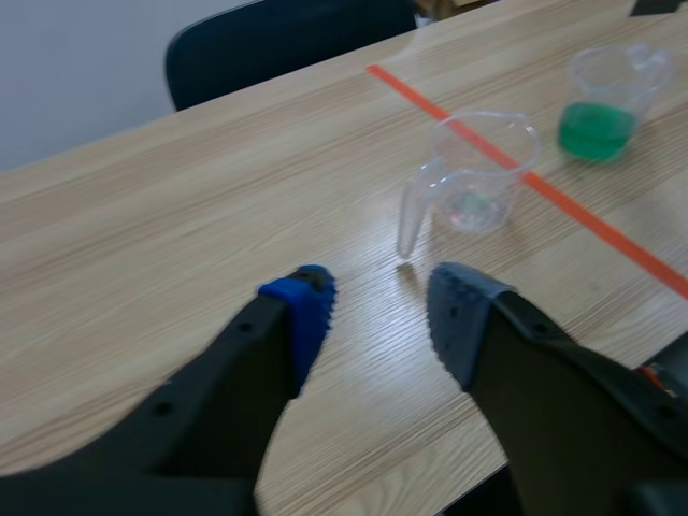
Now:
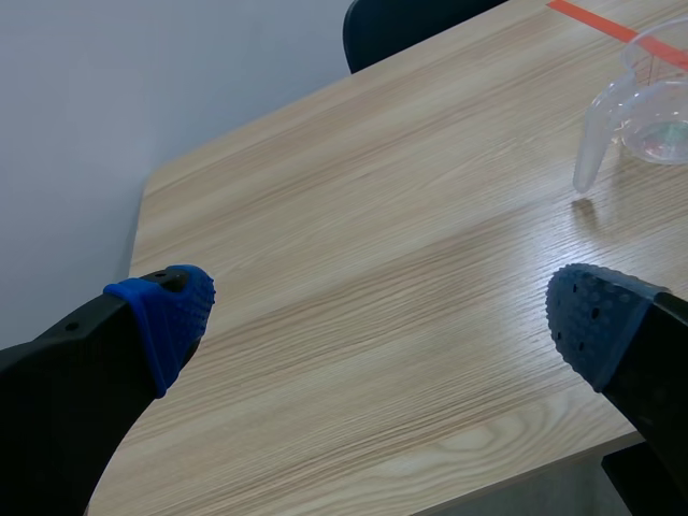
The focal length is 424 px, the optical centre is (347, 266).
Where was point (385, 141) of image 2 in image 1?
[214, 193]
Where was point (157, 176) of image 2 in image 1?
out of view
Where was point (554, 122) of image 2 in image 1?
[377, 184]
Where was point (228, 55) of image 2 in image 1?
[14, 69]
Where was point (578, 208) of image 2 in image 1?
[402, 273]
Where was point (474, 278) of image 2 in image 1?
hidden
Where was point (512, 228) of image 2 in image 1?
[344, 294]
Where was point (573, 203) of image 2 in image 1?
[397, 268]
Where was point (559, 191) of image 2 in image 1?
[384, 256]
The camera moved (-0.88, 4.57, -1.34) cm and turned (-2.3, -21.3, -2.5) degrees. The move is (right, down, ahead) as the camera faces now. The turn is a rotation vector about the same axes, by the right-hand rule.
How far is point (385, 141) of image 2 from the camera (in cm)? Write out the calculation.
Same point in image 1: (214, 193)
Lens distortion: small
Corrected for the turn = (214, 193) rotated by (2.3, 21.3, 2.5) degrees = (379, 177)
Shift in y = 177 - 141 = 36 px
Pixels from centre = 177 - 266 = -89 px
Depth = (focal length * move down - pixels from centre * move ahead) / shift = (424 * 4.57 - (-89) * (-1.34)) / 36 = (1937.68 - 119.26) / 36 = 1818.42 / 36 = 50.5 cm
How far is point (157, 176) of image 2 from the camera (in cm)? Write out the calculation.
Same point in image 1: out of view, so can't triangulate
Depth by eye ~ 65.5 cm
